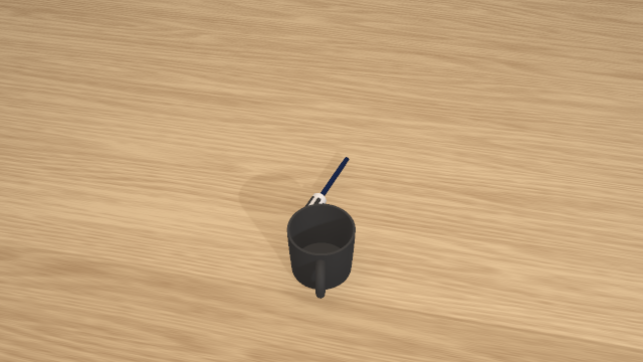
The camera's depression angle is 45 deg.
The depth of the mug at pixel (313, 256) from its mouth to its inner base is 0.06 m.
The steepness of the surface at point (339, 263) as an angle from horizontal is 87 deg.
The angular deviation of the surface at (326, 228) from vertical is 3 deg.
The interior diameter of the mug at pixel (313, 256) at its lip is 0.07 m.
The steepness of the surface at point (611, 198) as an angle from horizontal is 0 deg.
